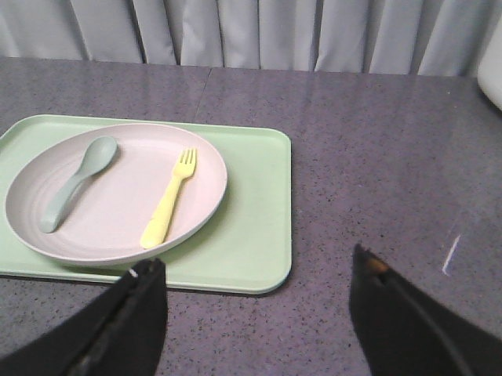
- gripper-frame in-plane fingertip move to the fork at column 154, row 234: 0.098 m left and 0.115 m down.
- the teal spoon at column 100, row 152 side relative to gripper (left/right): Left.
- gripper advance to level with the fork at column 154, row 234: 0.241 m.
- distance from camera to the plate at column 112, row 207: 0.420 m.
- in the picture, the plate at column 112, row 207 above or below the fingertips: Above.
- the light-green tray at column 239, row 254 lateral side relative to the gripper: Left.
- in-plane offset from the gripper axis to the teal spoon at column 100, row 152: 0.187 m left and 0.065 m down.
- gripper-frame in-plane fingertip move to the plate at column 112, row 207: 0.153 m left and 0.105 m down.
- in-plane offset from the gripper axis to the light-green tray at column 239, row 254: 0.013 m left and 0.129 m down.
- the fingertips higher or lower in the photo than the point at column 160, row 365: Higher.
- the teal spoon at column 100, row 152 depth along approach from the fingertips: 0.355 m.
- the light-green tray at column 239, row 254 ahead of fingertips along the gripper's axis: 0.227 m.
